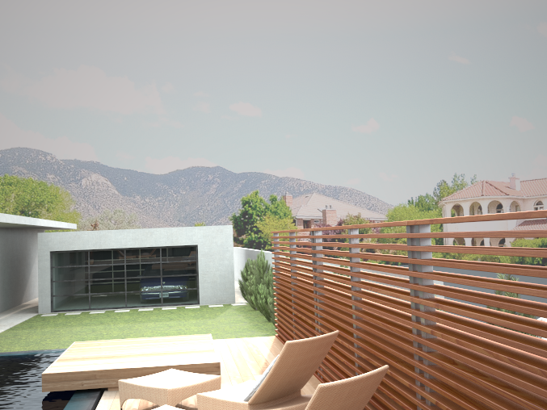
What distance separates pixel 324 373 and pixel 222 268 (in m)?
17.7

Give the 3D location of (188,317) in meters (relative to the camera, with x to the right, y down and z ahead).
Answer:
(-2.53, 3.35, 21.48)

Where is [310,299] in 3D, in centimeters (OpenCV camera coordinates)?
(45, 114, 870)

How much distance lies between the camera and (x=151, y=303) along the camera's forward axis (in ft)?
83.4

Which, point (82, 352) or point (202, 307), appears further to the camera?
point (202, 307)

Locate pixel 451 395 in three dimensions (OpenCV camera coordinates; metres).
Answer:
(1.03, 1.10, 4.23)

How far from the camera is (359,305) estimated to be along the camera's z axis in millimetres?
6267

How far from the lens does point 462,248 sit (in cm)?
395

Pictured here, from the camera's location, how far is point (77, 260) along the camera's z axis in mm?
25156

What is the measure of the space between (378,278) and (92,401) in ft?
12.4

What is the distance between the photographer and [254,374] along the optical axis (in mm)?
8798

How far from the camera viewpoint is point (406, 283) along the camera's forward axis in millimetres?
4962

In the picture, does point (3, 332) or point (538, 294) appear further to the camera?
point (3, 332)

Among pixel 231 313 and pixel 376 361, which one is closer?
pixel 376 361

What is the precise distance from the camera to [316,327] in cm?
834

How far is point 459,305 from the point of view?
4229mm

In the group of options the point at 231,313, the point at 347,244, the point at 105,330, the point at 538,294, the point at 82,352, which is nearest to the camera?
the point at 538,294

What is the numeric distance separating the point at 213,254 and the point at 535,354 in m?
22.7

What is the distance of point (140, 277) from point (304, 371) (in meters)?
19.8

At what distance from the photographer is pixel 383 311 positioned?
5579 mm

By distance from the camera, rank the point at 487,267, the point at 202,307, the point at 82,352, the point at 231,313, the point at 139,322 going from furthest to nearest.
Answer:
the point at 202,307 → the point at 231,313 → the point at 139,322 → the point at 82,352 → the point at 487,267

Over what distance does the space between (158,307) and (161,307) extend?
13 cm

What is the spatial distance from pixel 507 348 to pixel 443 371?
84 centimetres
